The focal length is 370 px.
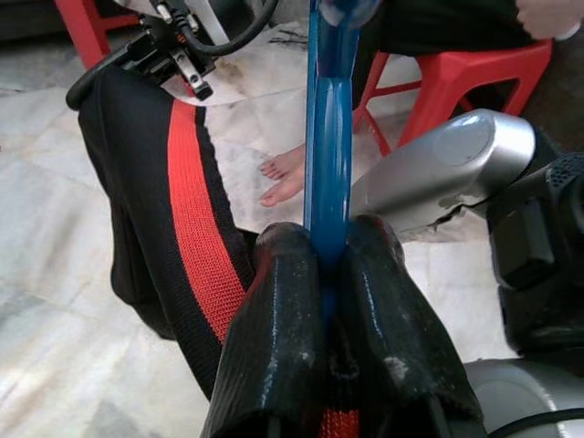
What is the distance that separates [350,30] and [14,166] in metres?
1.326

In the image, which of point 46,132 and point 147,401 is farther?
point 46,132

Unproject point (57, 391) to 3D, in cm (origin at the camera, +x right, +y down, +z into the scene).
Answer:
(-51.2, 37.1, 78.9)

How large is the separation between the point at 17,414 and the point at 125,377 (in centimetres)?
21.8

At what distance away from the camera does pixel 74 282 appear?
0.917 meters

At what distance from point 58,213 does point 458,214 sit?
105.5 cm

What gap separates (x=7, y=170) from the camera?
42.35 inches

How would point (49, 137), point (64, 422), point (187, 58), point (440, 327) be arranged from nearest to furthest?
point (440, 327) < point (187, 58) < point (64, 422) < point (49, 137)

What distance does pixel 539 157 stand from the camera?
0.264 metres

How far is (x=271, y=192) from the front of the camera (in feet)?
3.162

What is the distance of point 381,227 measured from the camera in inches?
3.35

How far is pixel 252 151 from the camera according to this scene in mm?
1058

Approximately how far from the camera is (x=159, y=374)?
810 mm

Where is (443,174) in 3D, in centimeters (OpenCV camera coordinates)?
(12.0, -3.6, 29.9)

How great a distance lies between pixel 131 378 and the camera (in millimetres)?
804

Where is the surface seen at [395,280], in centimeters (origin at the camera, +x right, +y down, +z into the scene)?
(1.8, 1.1, 6.7)

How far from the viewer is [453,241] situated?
1095 millimetres

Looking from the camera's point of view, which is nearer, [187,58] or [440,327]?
[440,327]

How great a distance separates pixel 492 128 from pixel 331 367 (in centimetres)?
27.1

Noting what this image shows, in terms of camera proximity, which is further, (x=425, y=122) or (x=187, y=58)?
(x=425, y=122)

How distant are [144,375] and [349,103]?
34.82 inches

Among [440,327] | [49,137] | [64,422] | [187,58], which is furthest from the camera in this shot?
[49,137]

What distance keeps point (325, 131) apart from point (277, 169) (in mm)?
947
